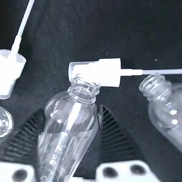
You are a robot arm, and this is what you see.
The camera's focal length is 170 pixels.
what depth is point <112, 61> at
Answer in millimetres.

Maybe 133 millimetres.

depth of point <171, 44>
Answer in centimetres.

Close to 14.1 centimetres.

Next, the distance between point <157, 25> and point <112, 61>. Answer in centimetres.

I'd say 4.4 centimetres.

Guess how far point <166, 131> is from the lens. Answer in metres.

Estimated at 0.139 metres.

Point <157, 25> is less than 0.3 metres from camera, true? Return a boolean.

true

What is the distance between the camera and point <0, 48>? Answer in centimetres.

It's 15.0 centimetres away.

